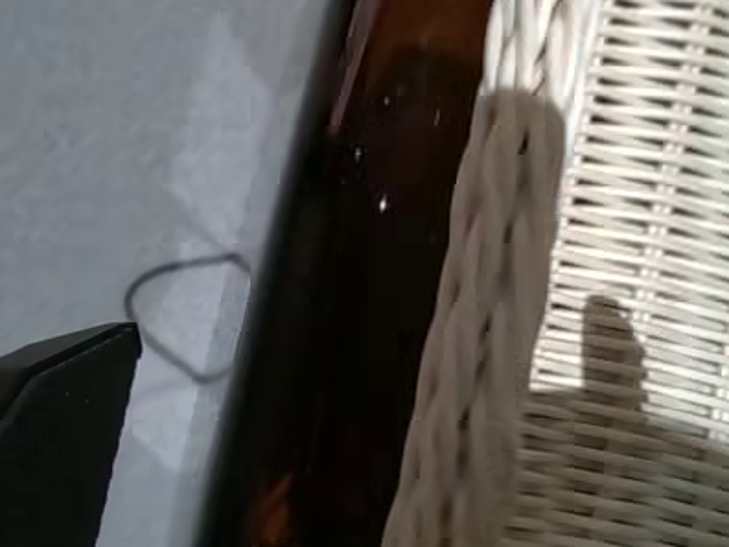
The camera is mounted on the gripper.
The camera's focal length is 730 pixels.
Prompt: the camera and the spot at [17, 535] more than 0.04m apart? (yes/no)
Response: yes

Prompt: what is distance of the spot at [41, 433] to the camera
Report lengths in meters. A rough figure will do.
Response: Close to 0.08m.

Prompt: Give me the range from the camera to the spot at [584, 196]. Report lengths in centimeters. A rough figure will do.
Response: Somewhere near 18cm.

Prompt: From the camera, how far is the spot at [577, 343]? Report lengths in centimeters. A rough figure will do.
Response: Looks like 18cm.

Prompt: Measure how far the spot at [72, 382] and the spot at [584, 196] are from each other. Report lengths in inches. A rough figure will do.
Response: Roughly 5in.

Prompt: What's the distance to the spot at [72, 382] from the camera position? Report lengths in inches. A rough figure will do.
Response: It's 3in away.

